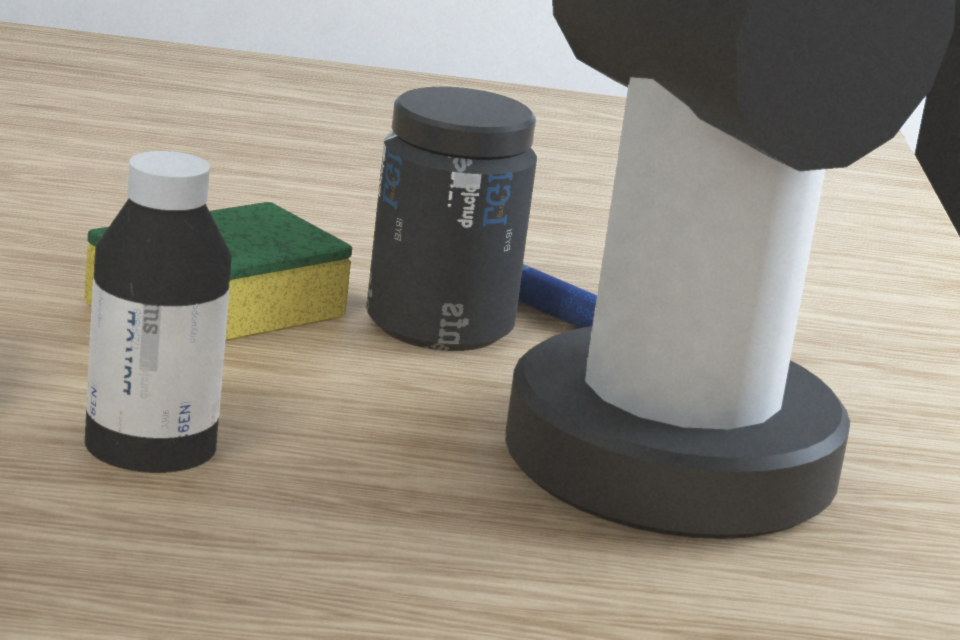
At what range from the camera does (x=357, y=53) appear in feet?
4.60

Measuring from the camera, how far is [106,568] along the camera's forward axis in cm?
75.9

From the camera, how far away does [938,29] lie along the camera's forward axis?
0.80 meters

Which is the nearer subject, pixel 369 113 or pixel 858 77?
pixel 858 77

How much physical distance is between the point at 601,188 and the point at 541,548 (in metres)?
0.45

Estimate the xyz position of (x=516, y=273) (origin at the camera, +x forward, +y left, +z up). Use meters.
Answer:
(0.978, -0.016, 0.021)

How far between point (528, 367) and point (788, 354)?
0.345 ft

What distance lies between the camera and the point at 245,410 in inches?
35.17

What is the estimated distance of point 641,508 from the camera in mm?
828

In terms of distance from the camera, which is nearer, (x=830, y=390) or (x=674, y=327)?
(x=674, y=327)

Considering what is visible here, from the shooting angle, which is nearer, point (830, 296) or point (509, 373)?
point (509, 373)

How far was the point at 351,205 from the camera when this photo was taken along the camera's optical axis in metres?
1.15

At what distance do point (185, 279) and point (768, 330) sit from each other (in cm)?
22.5

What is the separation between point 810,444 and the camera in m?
0.84

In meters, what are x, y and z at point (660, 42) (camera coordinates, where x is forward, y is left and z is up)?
(0.789, -0.066, 0.101)

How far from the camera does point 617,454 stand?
2.703 ft

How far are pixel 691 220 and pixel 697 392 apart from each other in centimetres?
7.0

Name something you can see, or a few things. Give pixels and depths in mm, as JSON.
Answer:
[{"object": "jar", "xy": [452, 218], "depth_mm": 947}]
